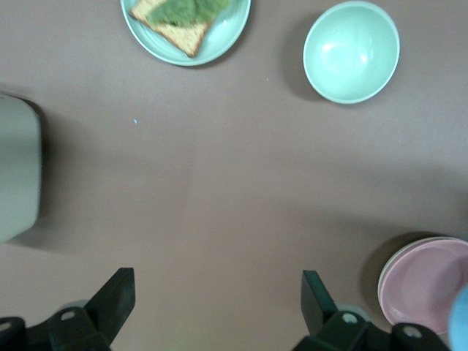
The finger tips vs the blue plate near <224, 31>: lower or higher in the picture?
Lower.

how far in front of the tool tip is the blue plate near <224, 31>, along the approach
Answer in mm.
About 302 millimetres.

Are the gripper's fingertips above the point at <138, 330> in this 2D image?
Yes.

